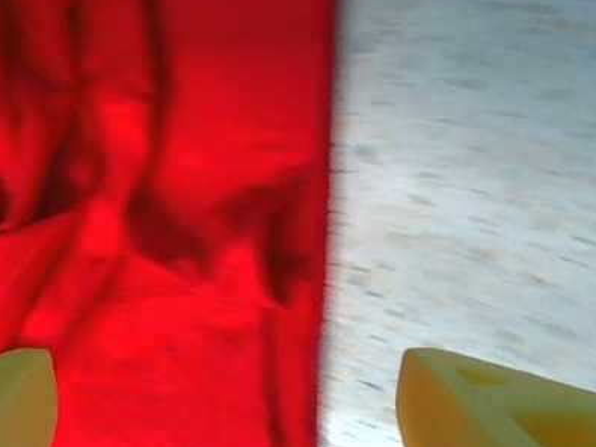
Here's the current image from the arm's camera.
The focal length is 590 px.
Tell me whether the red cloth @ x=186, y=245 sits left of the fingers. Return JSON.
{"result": true}
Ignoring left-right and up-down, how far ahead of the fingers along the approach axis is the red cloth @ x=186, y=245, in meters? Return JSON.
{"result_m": 0.081}
